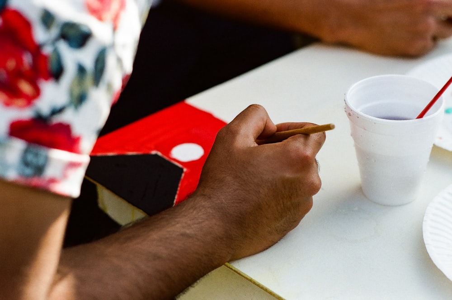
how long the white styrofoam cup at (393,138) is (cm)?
~10.3 cm.
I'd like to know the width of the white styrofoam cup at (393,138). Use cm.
~6.7 cm.
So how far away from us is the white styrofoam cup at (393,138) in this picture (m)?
~0.550 m.
